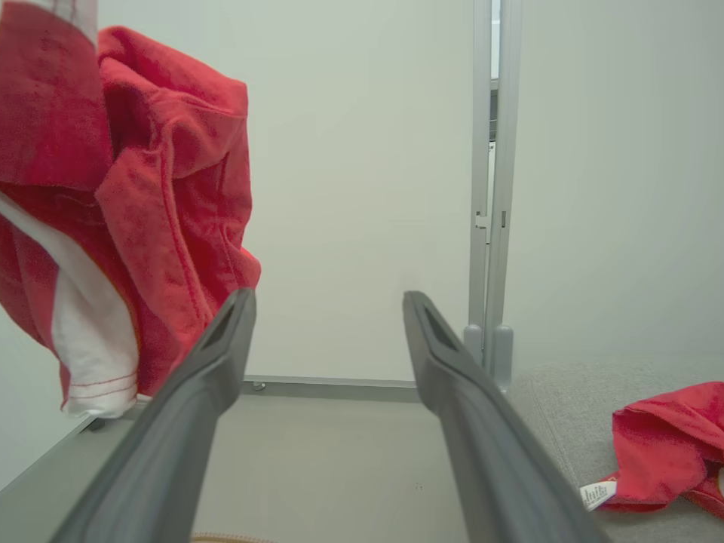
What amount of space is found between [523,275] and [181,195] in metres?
0.81

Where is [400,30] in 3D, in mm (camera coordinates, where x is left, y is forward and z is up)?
(-75, 729, 474)

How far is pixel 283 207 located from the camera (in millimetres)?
851

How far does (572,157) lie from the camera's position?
0.76 meters

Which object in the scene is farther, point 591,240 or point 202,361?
point 591,240

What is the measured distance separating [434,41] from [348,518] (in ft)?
3.01

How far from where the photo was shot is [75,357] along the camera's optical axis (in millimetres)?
139

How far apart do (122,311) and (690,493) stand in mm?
404

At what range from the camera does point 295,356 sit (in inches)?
37.73

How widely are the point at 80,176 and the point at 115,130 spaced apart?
2.3 centimetres

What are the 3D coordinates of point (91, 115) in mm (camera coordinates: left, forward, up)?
(96, 118, 56)

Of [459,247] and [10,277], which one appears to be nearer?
[10,277]

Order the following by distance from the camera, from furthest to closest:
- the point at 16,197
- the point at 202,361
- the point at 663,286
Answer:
1. the point at 663,286
2. the point at 16,197
3. the point at 202,361

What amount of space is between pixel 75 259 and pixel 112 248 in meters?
0.01

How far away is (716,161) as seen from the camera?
0.74 meters

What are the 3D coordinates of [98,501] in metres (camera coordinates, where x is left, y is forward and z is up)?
(0.039, 0.049, -0.035)

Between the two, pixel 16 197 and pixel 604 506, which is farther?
pixel 604 506

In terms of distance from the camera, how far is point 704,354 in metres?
0.84

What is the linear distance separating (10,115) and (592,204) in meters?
0.89

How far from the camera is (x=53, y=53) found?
0.348ft

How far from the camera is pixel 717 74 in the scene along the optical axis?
2.290 ft

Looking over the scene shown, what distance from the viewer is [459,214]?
0.82 metres

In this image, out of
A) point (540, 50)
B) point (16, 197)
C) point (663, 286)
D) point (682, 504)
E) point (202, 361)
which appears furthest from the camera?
point (663, 286)
